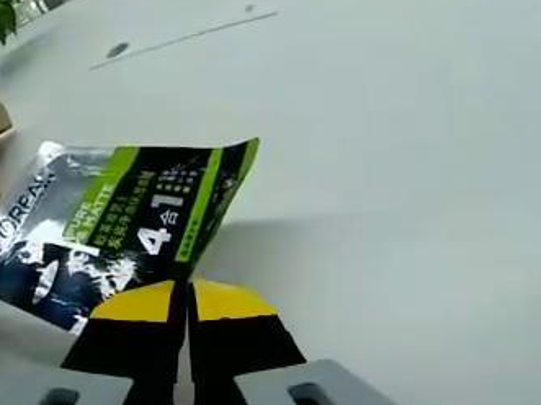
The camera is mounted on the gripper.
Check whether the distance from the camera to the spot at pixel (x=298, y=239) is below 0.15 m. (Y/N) N.
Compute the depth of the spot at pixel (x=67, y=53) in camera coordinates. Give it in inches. 20.4 in.
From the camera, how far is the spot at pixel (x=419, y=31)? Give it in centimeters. 29.1 cm.
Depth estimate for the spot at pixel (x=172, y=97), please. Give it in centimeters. 32.9 cm.
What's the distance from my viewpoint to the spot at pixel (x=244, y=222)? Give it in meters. 0.225 m.
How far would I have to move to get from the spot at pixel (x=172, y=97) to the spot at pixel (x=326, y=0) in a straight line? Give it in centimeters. 22.5 cm.
